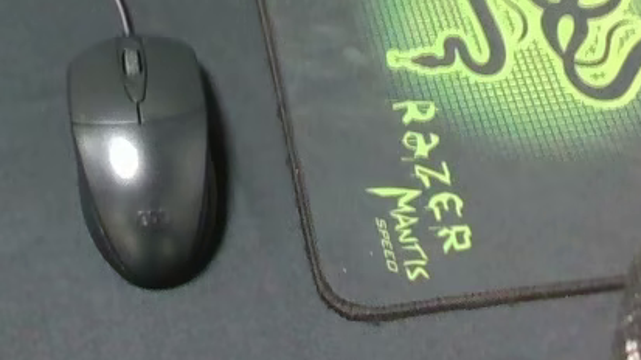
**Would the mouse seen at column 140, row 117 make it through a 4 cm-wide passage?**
No

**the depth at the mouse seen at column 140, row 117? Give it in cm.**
37.9 cm

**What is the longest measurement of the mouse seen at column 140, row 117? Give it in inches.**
4.3 in

